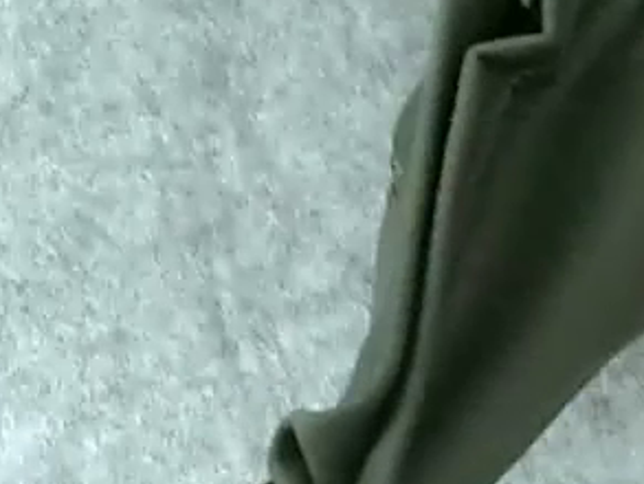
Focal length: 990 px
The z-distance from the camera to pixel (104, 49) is 26.3 cm.
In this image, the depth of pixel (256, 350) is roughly 25.9 cm.
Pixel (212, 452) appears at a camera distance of 26.2 cm.
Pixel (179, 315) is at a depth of 26.2 cm.
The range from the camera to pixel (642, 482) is 23.9 cm.
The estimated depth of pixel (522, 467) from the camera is 24.5 cm.
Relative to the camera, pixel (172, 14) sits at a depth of 25.8 cm.
